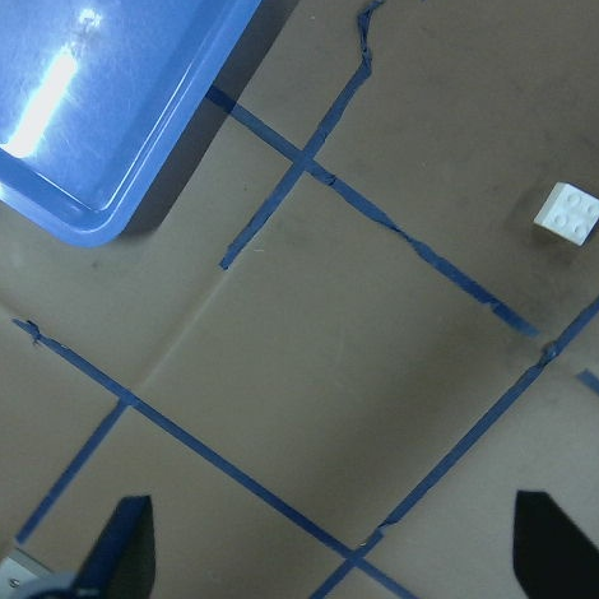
Q: Measuring sideways from the blue tray at (59, 96), which edge of the frame, left or right, could a ruler reach in the shortest distance?
A: left
Q: Would lifting the blue tray at (59, 96) straight up in the picture leave it on the right side of the image?
A: no
